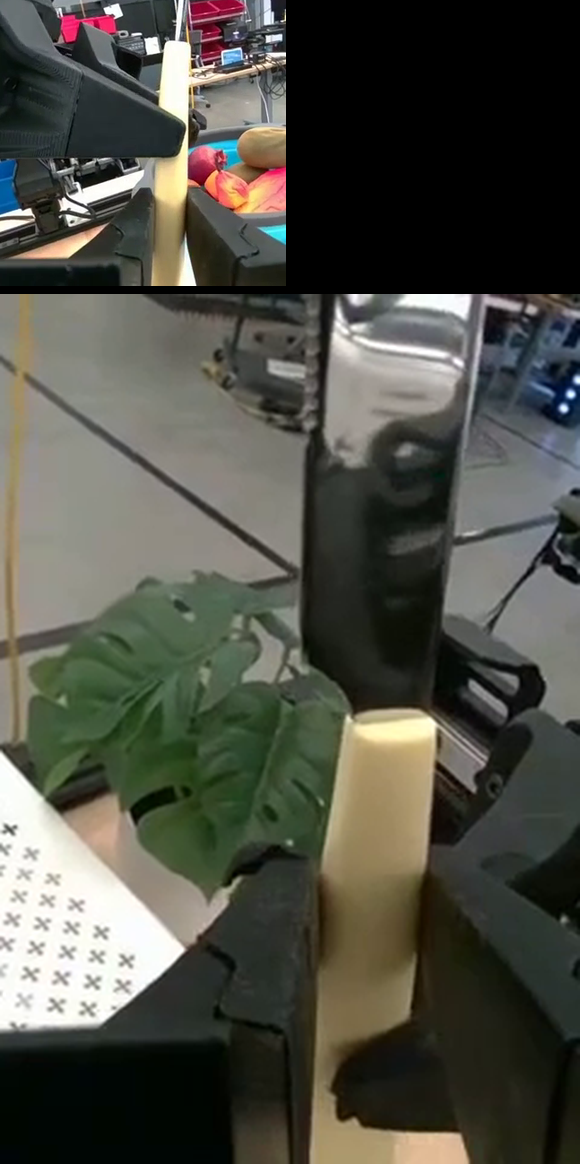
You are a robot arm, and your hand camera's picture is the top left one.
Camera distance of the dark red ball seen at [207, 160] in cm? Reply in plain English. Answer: 33.3 centimeters from the camera.
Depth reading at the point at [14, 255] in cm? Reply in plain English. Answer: Somewhere near 54.6 centimeters.
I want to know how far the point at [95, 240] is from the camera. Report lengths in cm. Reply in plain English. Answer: Its depth is about 6.4 centimeters.
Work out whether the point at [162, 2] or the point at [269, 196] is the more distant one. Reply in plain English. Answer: The point at [162, 2] is the farther one.
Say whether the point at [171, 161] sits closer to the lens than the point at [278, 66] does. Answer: yes
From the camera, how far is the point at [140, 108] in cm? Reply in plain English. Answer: Its depth is about 8.9 centimeters.
